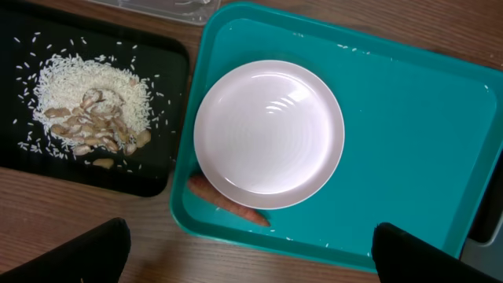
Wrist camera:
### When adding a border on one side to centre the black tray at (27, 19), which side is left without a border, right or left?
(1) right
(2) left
1

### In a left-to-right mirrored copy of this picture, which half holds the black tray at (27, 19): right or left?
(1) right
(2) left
1

